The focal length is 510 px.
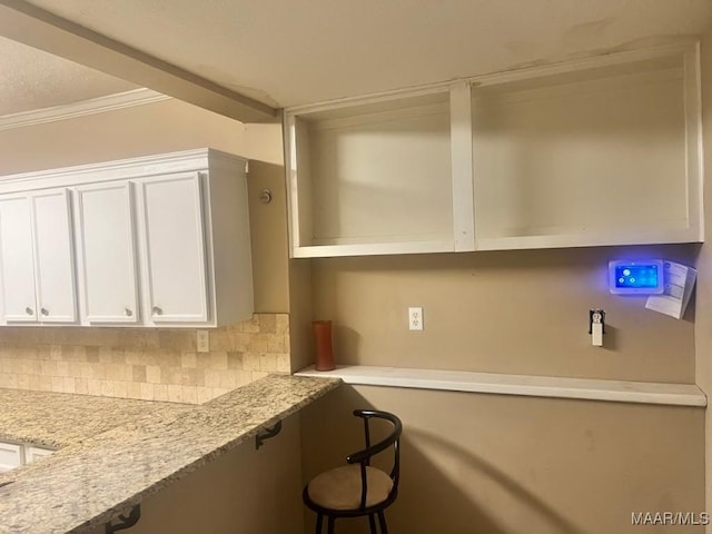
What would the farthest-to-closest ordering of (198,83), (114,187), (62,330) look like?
(62,330), (114,187), (198,83)

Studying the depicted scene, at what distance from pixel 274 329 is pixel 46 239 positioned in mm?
1279

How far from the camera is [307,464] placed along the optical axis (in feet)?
8.46

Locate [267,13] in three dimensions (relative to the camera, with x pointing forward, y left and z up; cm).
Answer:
(155, 27, 78)

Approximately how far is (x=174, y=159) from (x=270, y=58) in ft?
2.39

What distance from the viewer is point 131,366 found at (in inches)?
112

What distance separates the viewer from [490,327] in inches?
93.7

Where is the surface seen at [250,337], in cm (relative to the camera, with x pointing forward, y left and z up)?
(257, 53, -36)

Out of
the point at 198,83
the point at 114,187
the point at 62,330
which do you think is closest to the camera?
the point at 198,83

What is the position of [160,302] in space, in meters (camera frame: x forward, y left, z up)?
(2.39, 0.92, -0.17)

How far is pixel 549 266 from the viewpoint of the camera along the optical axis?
227cm

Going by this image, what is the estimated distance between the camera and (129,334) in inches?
112

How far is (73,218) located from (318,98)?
4.48 feet

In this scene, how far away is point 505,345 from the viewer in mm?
2354

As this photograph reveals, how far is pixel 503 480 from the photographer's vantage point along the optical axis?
223 cm

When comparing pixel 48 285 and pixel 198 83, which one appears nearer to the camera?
pixel 198 83

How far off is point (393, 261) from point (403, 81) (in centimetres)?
86

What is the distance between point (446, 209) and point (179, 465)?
158 centimetres

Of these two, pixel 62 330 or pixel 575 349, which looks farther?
pixel 62 330

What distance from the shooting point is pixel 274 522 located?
2.30 meters

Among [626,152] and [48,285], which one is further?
[48,285]

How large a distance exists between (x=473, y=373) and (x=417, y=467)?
1.68 ft

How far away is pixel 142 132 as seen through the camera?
2758 millimetres
